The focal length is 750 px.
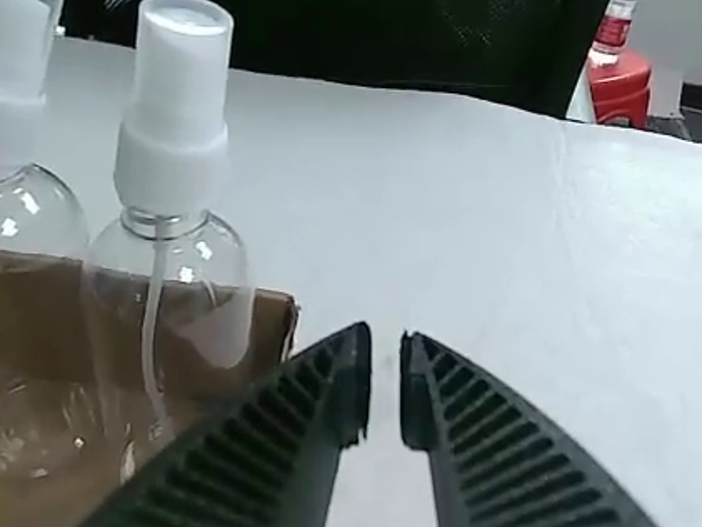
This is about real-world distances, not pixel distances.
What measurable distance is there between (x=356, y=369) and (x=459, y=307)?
211 mm

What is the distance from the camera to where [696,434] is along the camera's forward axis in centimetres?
29.8

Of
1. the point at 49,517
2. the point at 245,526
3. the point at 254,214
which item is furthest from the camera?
the point at 254,214

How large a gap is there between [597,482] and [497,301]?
0.836 feet

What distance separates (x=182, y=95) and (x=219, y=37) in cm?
1.4

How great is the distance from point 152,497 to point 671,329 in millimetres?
306

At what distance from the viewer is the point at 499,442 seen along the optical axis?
0.339 feet

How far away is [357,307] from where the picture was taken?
12.97 inches

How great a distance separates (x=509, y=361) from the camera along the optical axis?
12.40 inches

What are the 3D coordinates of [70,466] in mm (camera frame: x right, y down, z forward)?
(-95, 69, 270)

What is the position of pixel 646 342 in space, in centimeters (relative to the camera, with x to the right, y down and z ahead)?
(13.5, 3.7, 33.6)

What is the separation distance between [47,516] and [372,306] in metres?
0.144

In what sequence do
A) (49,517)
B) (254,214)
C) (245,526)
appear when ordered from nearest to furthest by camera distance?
(245,526), (49,517), (254,214)

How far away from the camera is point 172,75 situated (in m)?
0.157

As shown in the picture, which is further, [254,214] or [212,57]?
[254,214]

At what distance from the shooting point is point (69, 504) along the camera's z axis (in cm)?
26.0

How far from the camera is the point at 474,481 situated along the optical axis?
0.315 ft

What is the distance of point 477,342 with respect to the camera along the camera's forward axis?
32.0 centimetres

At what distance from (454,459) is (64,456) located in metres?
0.205

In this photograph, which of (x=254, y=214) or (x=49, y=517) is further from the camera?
(x=254, y=214)

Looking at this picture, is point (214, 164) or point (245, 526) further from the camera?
point (214, 164)

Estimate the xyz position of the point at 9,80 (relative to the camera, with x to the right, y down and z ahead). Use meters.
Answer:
(-0.079, -0.043, 0.182)

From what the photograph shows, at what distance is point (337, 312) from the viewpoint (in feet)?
1.070
